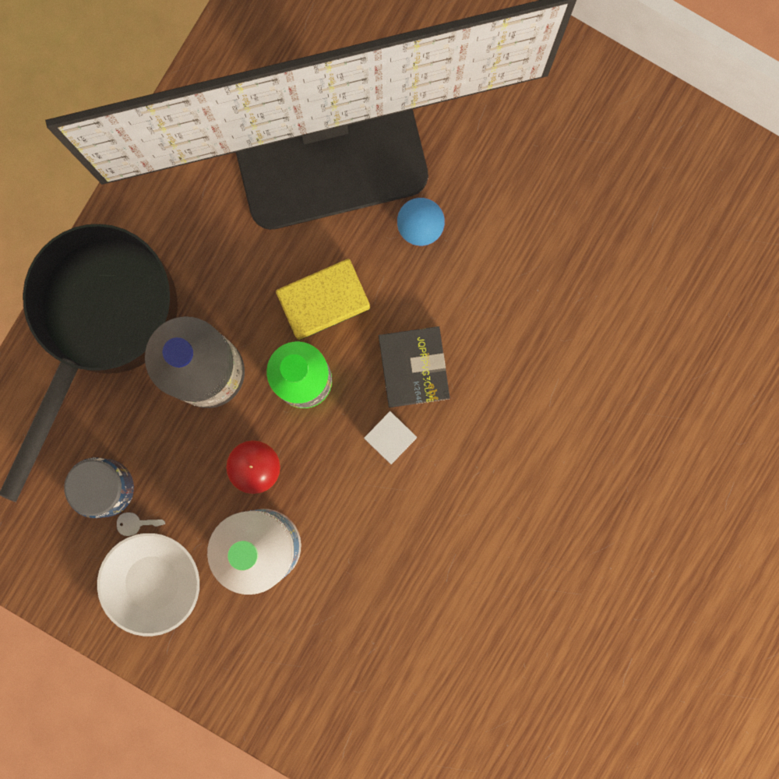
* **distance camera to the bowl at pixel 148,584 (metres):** 2.13
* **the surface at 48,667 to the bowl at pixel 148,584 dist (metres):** 0.99
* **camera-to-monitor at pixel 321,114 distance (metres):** 1.96
